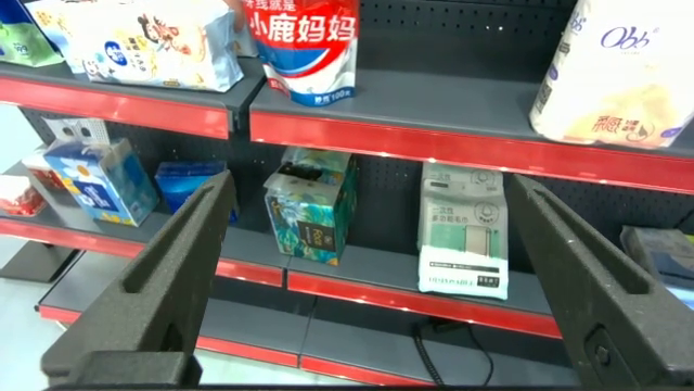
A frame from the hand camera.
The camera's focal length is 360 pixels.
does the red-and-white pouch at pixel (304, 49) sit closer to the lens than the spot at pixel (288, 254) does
yes
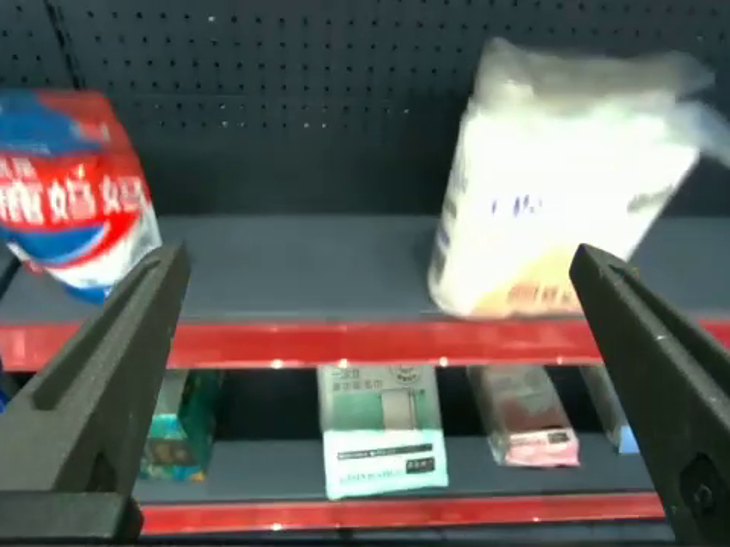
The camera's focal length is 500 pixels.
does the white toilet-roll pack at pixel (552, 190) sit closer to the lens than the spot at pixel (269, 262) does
yes
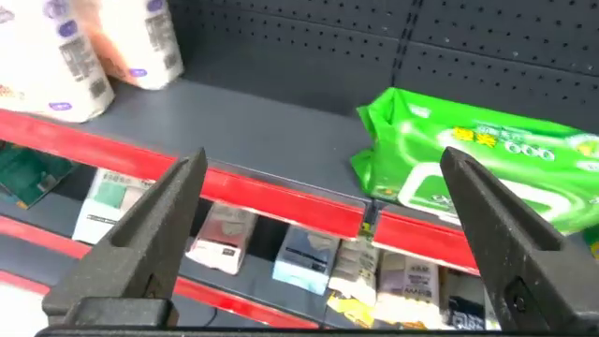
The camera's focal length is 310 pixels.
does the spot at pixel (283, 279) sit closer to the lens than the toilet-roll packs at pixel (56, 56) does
no
